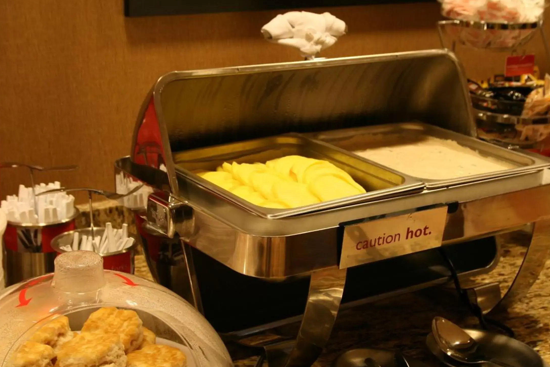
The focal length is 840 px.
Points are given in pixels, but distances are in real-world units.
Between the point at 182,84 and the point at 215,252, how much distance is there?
305mm

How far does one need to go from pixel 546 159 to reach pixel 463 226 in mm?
243

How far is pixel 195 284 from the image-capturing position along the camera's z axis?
119 cm

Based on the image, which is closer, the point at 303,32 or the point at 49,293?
the point at 49,293

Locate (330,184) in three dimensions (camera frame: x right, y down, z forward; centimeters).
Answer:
(8, 0, 120)

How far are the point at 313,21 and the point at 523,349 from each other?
24.1 inches

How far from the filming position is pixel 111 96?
60.9 inches

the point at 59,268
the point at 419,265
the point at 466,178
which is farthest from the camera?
the point at 419,265

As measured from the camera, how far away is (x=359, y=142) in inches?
57.4

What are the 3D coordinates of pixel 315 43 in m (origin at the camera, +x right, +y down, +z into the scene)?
(0.07, -0.23, 1.37)

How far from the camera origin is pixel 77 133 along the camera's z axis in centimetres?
154

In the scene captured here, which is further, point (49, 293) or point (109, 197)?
point (109, 197)

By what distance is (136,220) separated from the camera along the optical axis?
1.29 meters

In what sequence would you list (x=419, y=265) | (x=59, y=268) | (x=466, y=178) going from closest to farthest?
1. (x=59, y=268)
2. (x=466, y=178)
3. (x=419, y=265)

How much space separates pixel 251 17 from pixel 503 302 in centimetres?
72

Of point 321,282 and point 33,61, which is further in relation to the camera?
point 33,61

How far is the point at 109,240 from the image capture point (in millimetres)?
1341

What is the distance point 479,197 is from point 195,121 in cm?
46

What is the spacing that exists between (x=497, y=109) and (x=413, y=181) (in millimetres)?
550

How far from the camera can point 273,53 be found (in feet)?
5.60

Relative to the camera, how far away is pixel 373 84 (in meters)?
1.49

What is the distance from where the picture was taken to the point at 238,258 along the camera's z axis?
1.05m

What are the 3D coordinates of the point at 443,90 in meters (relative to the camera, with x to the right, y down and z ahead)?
(0.31, -0.17, 1.52)
